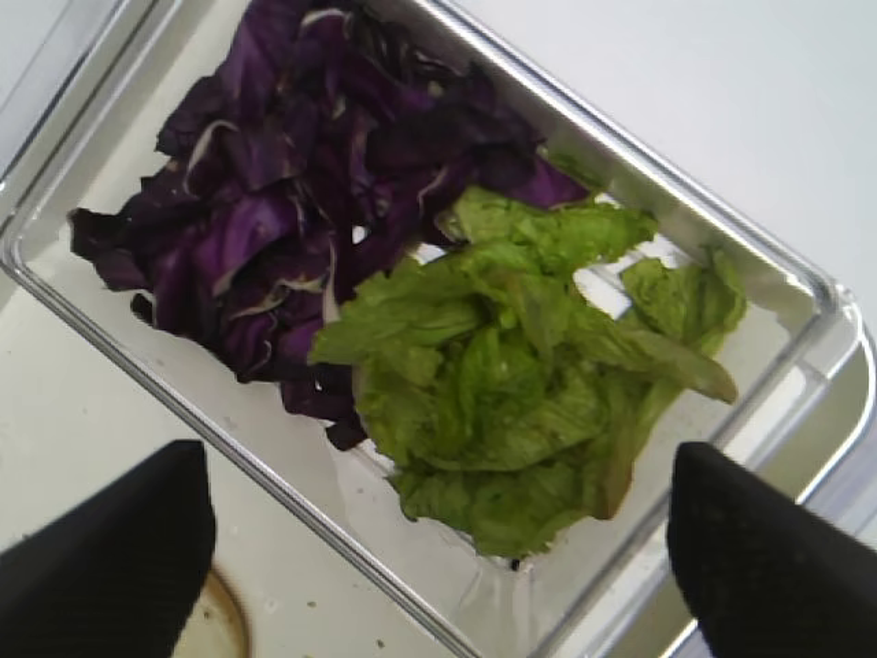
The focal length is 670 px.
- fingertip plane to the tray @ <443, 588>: 8 cm
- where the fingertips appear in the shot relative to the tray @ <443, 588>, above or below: above
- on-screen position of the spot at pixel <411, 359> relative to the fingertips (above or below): above
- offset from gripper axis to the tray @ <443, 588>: 0 cm right and 10 cm down
